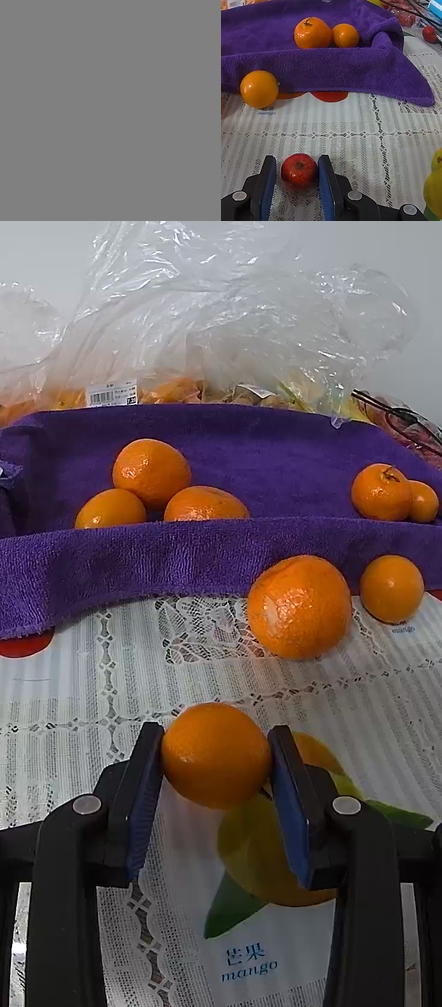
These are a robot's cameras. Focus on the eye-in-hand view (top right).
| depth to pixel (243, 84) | 14.7 centimeters. |
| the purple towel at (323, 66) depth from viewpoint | 16.1 centimeters. |
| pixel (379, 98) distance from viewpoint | 17.2 centimeters. |
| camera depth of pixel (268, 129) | 14.6 centimeters. |
